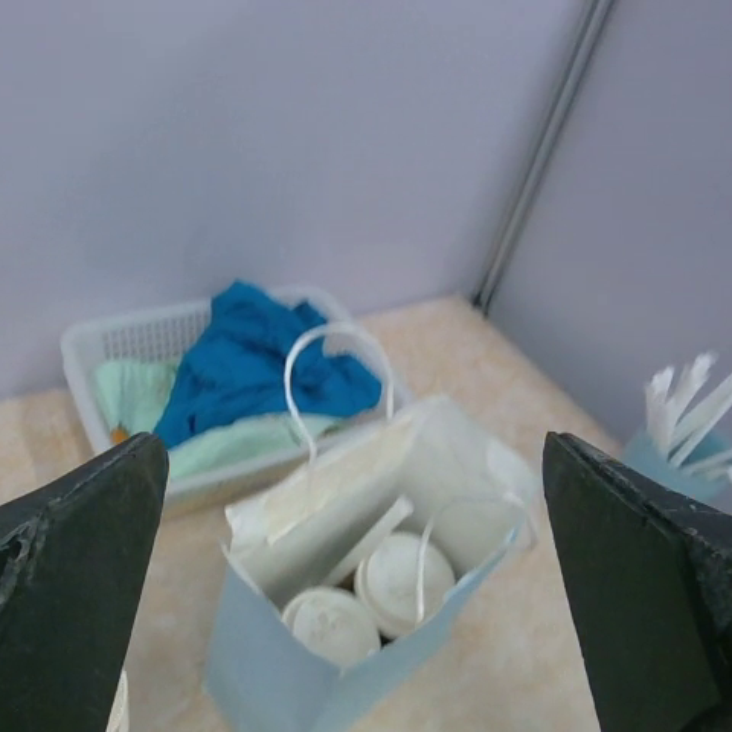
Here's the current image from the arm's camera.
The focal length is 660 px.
Right now, the round white plastic lid near (334,629) is 0.406m from the gripper tips.
